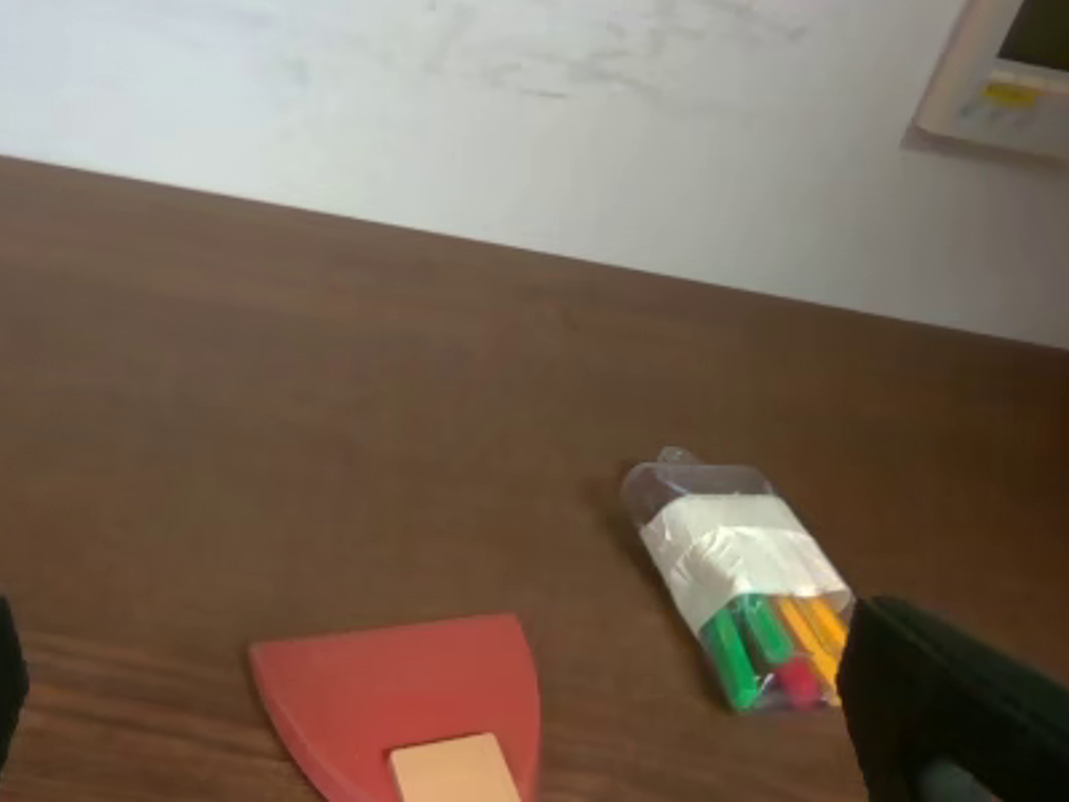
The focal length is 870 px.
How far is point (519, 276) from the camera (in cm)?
59.5
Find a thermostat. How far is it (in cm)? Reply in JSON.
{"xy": [1056, 57], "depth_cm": 54.7}
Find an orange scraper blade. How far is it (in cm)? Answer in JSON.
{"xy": [367, 693], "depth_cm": 27.8}
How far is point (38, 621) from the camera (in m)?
0.289
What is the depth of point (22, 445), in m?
0.361
